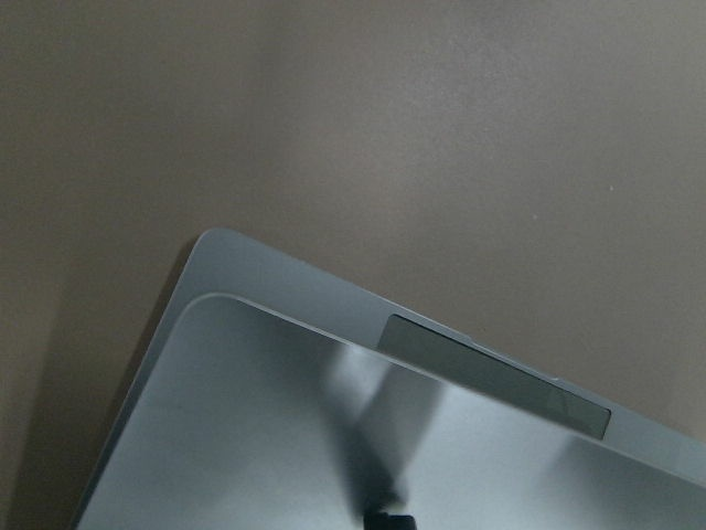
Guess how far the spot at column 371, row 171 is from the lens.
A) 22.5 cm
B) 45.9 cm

A

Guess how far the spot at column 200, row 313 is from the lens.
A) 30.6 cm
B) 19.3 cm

B

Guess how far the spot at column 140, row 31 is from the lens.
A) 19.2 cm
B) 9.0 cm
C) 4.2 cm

A

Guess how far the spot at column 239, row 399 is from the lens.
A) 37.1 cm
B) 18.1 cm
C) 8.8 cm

B

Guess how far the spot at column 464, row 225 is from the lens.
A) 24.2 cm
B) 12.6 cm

A

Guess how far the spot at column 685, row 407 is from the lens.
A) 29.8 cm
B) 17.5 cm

A

